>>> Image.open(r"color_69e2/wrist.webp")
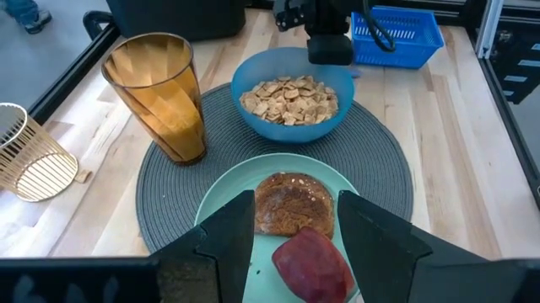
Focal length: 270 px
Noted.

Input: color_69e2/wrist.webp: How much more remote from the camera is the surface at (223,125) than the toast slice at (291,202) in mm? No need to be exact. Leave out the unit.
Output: 103
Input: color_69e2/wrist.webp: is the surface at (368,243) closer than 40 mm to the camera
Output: no
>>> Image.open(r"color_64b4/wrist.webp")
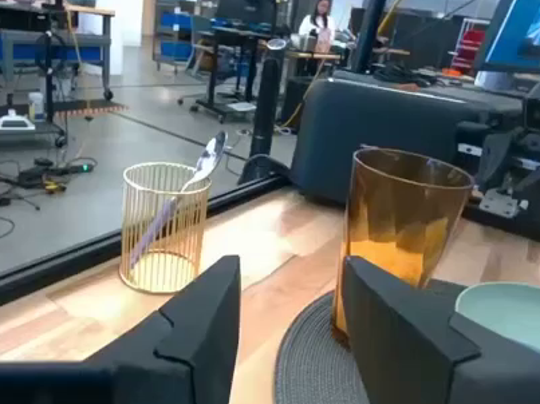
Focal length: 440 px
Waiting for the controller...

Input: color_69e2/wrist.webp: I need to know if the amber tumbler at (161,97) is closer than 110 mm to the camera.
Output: no
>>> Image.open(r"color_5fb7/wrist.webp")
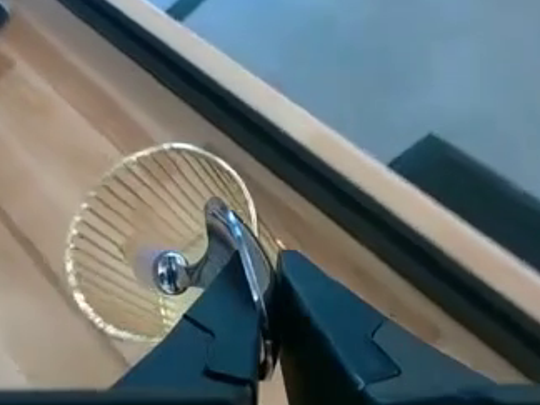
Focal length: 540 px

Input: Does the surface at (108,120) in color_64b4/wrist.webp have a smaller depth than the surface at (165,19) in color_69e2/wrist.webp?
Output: no
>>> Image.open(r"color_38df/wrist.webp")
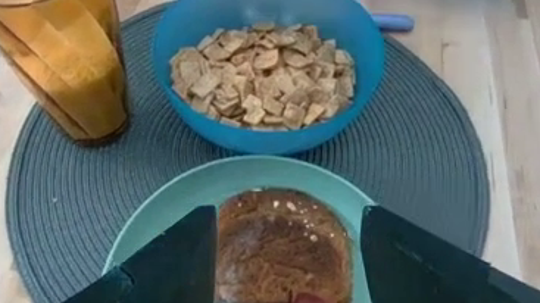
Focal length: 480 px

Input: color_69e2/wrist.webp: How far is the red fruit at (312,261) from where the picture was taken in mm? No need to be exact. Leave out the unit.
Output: 259
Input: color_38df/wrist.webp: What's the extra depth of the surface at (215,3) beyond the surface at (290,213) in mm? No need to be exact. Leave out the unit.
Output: 77
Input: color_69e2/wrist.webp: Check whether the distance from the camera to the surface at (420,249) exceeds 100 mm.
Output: no
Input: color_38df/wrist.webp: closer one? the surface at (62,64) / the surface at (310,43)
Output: surface at (62,64)
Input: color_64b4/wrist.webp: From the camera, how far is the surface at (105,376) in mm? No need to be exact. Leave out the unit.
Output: 34
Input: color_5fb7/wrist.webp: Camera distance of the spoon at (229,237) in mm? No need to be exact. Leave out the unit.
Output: 114
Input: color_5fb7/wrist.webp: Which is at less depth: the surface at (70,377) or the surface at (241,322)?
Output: surface at (241,322)
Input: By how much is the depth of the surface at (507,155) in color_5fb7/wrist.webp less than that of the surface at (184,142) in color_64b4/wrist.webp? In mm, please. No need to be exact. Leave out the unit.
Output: 2662
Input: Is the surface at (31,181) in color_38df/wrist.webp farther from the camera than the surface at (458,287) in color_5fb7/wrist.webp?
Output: yes
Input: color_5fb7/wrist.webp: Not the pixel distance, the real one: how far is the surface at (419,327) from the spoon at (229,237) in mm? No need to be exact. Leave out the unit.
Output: 200
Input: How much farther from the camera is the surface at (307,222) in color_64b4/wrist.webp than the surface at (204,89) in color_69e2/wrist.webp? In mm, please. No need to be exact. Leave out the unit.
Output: 112
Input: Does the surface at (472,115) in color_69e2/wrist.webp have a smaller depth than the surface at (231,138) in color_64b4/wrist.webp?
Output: yes
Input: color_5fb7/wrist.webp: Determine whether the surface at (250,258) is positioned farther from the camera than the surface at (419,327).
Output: no
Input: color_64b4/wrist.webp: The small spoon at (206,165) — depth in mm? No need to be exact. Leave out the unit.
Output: 401
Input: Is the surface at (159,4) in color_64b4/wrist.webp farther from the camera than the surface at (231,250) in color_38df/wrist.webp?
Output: yes
